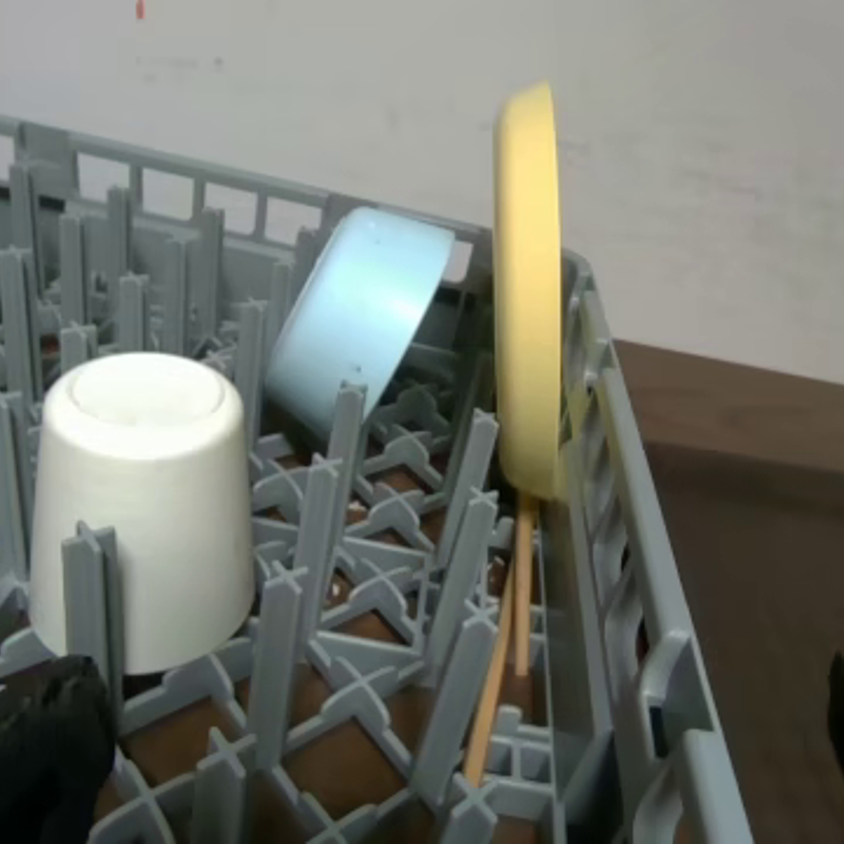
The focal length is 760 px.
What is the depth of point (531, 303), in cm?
27.3
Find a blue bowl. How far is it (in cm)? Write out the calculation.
Location: (373, 280)
Edge pixels: (304, 420), (404, 219)
Size in pixels = sqrt((404 - 304)^2 + (420 - 219)^2) = 225 px
Actual size: about 9.9 cm
Depth = focal length * actual size / size in pixels = 760 * 9.9 / 225 = 33.4 cm
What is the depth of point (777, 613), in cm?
37.9
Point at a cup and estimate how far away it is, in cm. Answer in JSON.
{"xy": [144, 432], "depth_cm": 21.3}
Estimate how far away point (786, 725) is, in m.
0.318
